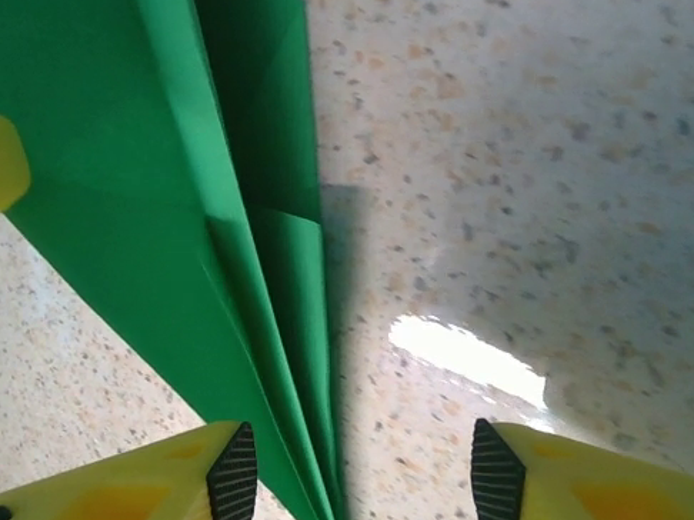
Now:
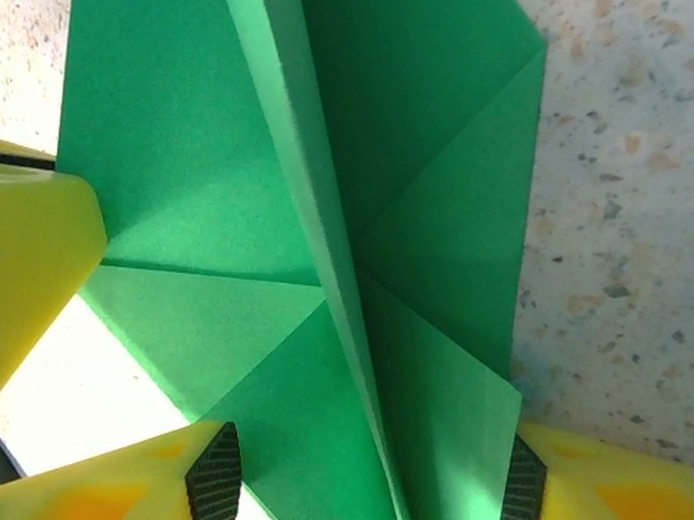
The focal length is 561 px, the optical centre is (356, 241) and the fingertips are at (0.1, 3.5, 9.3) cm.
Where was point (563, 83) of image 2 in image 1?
[318, 26]
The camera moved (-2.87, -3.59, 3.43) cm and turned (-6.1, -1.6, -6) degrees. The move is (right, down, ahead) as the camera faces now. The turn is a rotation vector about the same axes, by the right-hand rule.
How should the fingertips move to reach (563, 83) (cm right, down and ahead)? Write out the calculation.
Same point in image 1: (318, 26)
Lens distortion: small
With the camera's turn undone = (318, 26) rotated by (6.1, 1.6, 6) degrees = (359, -48)
Parallax in x = 359 - 563 = -204 px
Pixels from centre = 359 - 356 = 3 px
Depth = (focal length · move right - pixels from centre · move ahead) / parallax = (561 · (-2.87) - 3 · 3.43) / (-204) = (-1610.07 - 10.29) / (-204) = -1620.36 / (-204) = 7.9 cm
Right of the camera = (x - centre x) · depth / focal length = (563 - 356) · 7.9 / 561 = 2.9 cm
Down from the camera = (y - centre y) · depth / focal length = (83 - 241) · 7.9 / 561 = -2.2 cm
From the fingertips = (right, down, depth) - fingertips = (2.9, -2.2, 7.9) - (0.1, 3.5, 9.3) = (2.8, -5.7, -1.4) cm
Is that point where the fingertips would close? no
